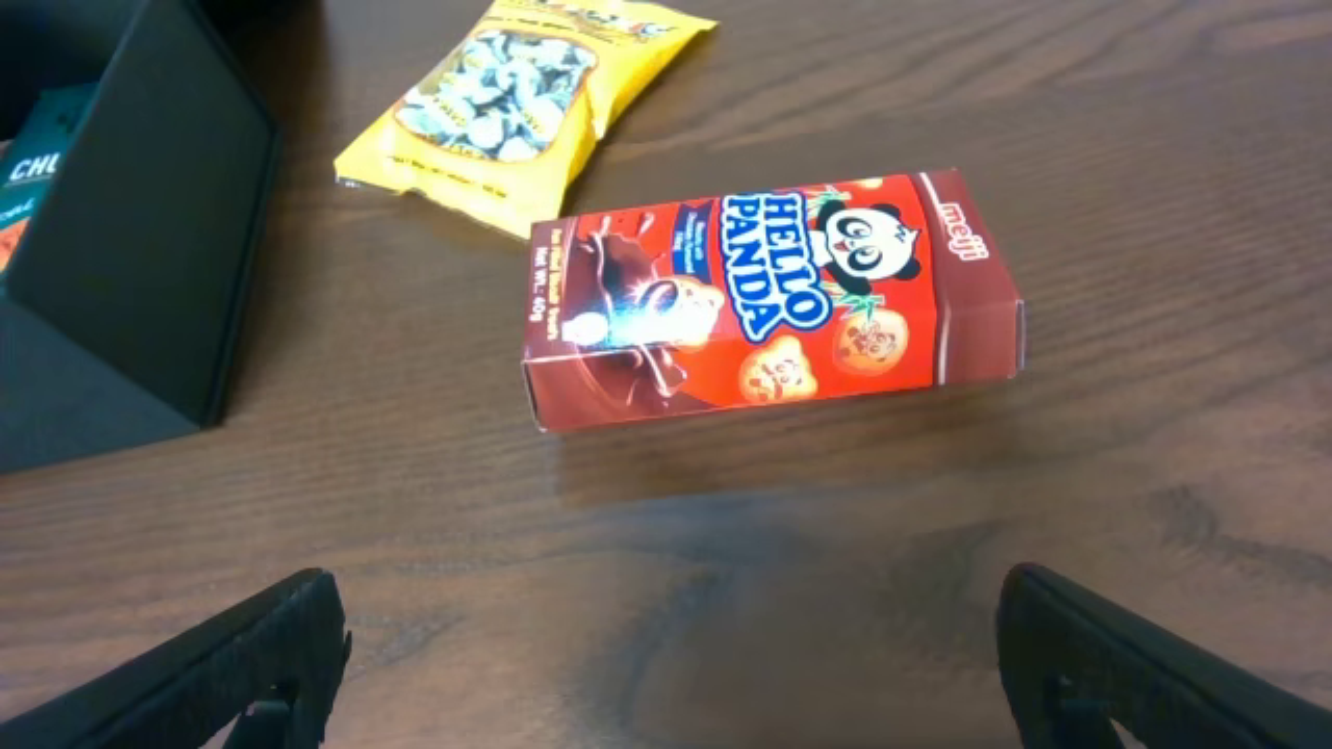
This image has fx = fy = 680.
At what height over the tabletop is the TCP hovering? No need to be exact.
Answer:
Roughly 96 millimeters.
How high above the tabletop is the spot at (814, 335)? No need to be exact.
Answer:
Roughly 40 millimeters.
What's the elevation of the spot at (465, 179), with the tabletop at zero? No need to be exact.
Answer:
Roughly 16 millimeters.
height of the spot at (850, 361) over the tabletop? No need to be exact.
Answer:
Roughly 32 millimeters.
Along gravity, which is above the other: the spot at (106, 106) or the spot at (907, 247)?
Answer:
The spot at (106, 106).
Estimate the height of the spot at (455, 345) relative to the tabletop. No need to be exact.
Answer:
Roughly 0 millimeters.
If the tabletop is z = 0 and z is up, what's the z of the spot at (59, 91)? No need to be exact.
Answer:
Roughly 46 millimeters.
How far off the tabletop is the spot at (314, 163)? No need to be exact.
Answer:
Roughly 0 millimeters.
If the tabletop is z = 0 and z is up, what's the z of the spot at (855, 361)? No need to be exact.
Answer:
Roughly 31 millimeters.
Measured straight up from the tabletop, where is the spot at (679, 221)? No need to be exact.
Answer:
Roughly 41 millimeters.
